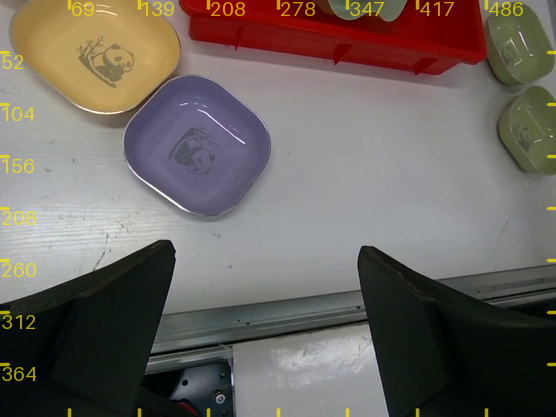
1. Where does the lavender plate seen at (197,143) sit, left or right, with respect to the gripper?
It's left for the lavender plate seen at (197,143).
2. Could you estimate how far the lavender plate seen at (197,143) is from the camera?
That's 40.7 cm.
